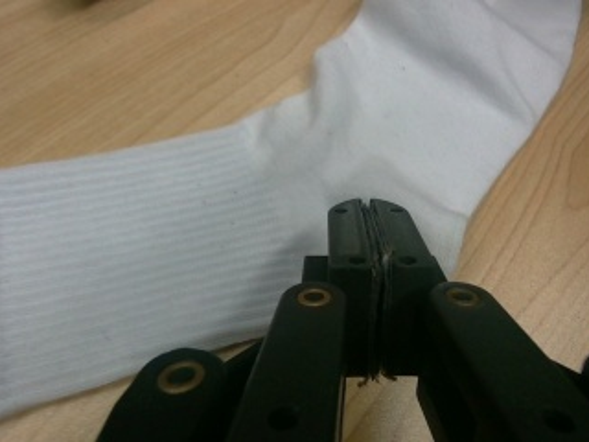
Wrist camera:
Operator: Distance from camera to the sock @ (166,229): does it exceed 30 centimetres?
Robot: no
Operator: Give the depth of the spot at pixel (288,43) relative to the camera. (in cm)
Robot: 15.9 centimetres
Operator: Depth of the spot at pixel (265,391) from the viewer? (in cm)
Robot: 5.0 centimetres
Operator: Need depth of the spot at pixel (398,70) from the camera. (in cm)
Robot: 14.7 centimetres
